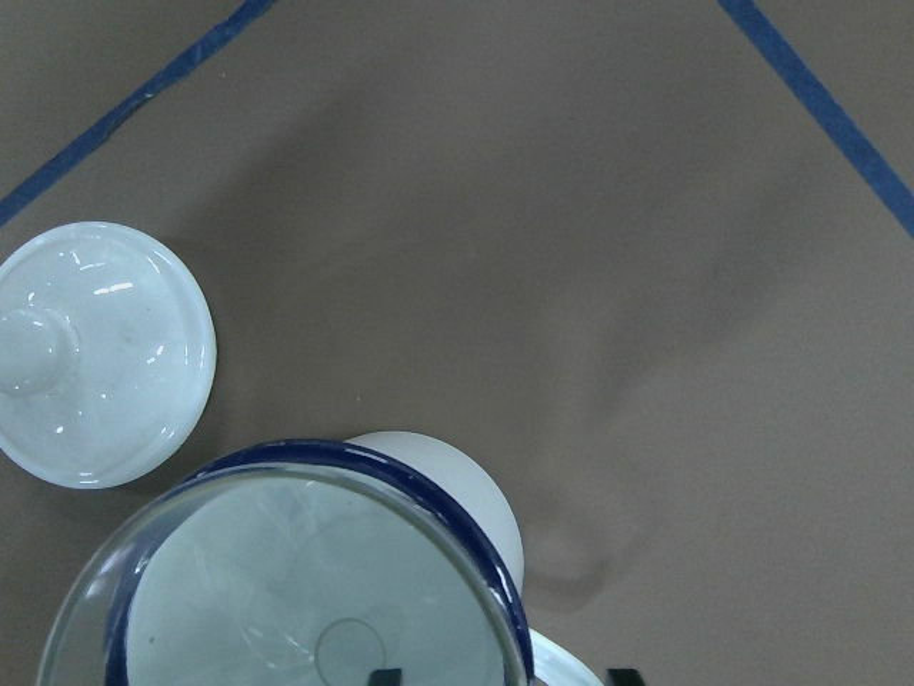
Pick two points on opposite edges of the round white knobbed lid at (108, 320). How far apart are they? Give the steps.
True span ≈ 9.9 cm
Edge pixels: (108, 223), (108, 488)
Span in pixels = 488 - 223 = 265 px
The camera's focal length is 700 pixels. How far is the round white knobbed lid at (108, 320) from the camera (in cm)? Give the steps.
Depth = focal length · true span / span in pixels = 700 · 9.9 / 265 = 26.2 cm
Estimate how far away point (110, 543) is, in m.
0.170
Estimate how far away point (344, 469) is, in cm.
16.7
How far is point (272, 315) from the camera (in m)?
0.271
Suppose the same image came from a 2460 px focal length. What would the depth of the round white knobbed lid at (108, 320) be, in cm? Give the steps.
Depth = focal length · true span / span in pixels = 2460 · 9.9 / 265 = 91.9 cm
